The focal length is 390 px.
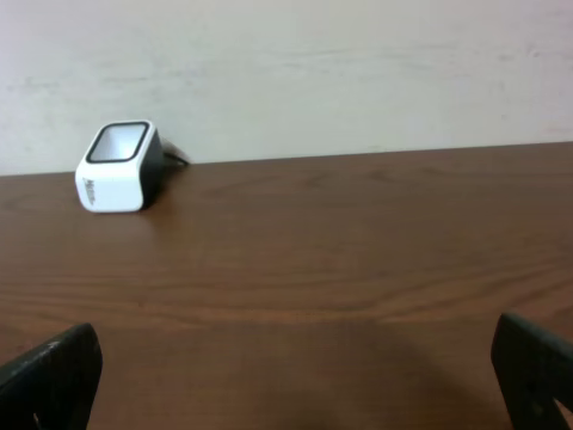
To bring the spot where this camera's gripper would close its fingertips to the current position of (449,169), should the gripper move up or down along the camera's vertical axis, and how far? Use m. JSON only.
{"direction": "up", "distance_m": 0.097}

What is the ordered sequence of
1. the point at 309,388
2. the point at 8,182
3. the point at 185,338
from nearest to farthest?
the point at 309,388 < the point at 185,338 < the point at 8,182

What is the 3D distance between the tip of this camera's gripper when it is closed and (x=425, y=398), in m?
0.19

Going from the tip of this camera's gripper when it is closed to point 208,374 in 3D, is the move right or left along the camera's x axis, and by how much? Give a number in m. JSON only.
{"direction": "left", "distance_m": 0.056}

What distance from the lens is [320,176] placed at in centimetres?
53.9

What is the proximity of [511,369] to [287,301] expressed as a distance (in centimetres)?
25.1

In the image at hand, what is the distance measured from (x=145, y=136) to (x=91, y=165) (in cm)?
7.6

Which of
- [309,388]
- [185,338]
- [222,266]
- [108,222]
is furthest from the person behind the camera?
[108,222]

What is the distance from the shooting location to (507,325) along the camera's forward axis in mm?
95

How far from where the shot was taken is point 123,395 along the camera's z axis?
0.885ft

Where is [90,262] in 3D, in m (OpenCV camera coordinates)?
(-0.210, 0.051, 0.414)

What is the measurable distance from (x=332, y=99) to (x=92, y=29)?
0.34 metres

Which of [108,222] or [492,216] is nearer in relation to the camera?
[492,216]

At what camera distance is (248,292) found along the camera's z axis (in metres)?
0.35

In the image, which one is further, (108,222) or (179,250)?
(108,222)

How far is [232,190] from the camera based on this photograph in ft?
1.74

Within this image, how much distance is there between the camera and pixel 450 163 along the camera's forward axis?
539 millimetres

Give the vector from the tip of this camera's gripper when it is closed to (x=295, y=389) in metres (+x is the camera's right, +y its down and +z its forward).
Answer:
(0.006, 0.084, 0.166)

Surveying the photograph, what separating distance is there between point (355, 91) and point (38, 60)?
0.45 m

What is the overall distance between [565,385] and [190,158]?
0.59 metres

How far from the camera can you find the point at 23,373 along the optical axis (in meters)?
0.06

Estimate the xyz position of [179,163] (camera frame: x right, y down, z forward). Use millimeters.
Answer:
(-170, -83, 617)

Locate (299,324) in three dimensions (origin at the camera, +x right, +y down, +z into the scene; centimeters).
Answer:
(1.0, 8.8, 31.2)

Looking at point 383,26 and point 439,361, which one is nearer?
point 439,361

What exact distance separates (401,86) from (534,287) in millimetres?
326

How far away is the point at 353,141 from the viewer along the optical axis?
0.58 meters

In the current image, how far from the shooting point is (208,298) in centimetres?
34.8
